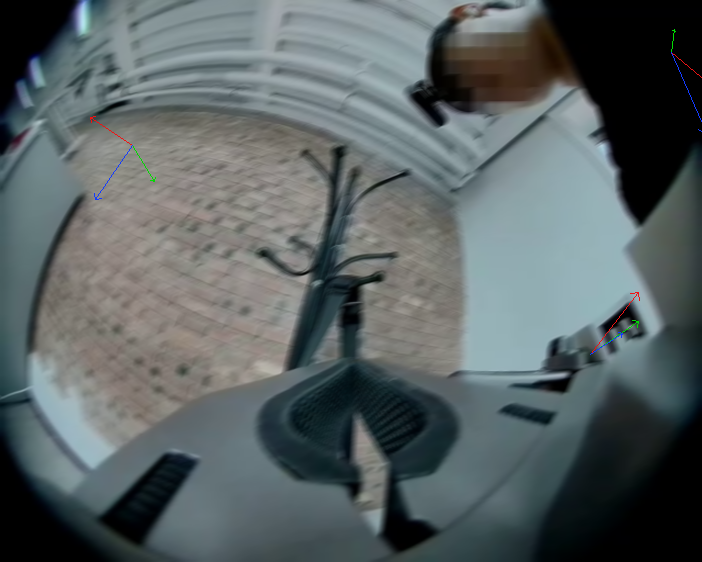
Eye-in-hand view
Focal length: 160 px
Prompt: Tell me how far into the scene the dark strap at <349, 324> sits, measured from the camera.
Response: 11.8 in.

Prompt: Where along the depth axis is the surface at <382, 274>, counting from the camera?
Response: 11.5 in.

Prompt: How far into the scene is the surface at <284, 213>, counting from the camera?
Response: 26.7 in.

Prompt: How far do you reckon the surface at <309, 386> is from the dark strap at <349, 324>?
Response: 9.3 in.

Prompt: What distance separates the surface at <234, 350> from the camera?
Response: 18.8 in.

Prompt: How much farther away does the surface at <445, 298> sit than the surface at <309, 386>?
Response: 32.3 in.

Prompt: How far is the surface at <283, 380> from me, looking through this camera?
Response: 2.8 in.

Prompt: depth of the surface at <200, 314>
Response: 18.2 in.

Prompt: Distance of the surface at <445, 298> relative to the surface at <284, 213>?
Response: 37.9 in.

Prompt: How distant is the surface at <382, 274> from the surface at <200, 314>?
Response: 24.7 in.

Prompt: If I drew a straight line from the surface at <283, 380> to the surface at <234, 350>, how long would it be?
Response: 22.9 in.

